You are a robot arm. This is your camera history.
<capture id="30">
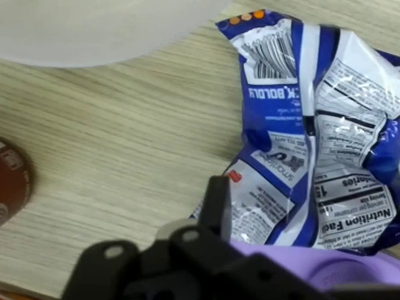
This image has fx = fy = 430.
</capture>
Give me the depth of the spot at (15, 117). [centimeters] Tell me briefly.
Close to 28.4 centimetres.
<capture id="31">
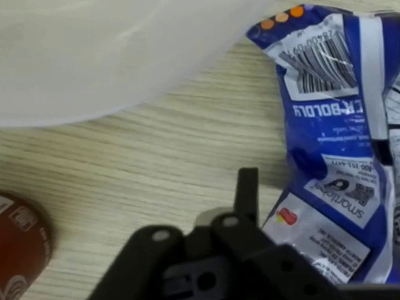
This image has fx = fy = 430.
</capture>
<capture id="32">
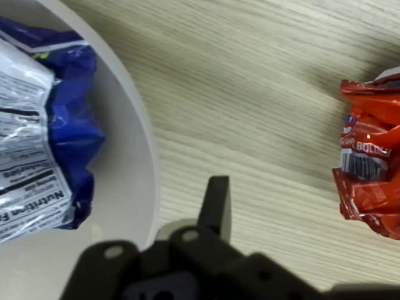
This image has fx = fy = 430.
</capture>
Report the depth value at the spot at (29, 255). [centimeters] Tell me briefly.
Around 32.1 centimetres.
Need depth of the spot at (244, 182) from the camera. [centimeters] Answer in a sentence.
I'd estimate 30.1 centimetres.
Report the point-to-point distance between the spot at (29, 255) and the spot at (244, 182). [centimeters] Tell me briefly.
15.6 centimetres or so.
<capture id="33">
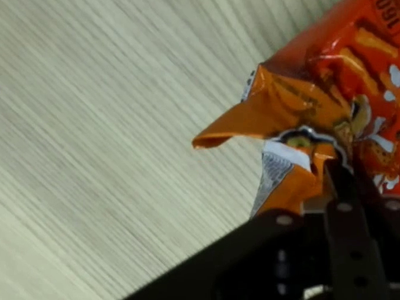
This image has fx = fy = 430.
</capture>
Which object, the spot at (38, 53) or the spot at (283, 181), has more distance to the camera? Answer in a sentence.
The spot at (38, 53) is deeper.
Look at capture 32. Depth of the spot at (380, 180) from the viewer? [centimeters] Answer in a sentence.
The depth is 24.2 centimetres.
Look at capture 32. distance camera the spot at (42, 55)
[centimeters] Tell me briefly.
22.0 centimetres, roughly.
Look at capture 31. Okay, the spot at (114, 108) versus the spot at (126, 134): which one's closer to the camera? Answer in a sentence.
Pretty sure it's the spot at (114, 108).
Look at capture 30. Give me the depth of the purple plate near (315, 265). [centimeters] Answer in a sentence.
It's about 27.9 centimetres away.
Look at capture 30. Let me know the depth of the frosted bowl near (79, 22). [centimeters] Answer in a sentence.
The frosted bowl near (79, 22) sits about 20.7 centimetres away.
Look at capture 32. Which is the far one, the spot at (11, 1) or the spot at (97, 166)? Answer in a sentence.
The spot at (97, 166), it's more distant.
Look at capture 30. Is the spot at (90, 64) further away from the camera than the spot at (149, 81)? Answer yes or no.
no
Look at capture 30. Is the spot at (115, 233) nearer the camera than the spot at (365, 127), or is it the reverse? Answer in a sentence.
The spot at (365, 127) sits closer.
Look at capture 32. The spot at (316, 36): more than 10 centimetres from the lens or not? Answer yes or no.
yes
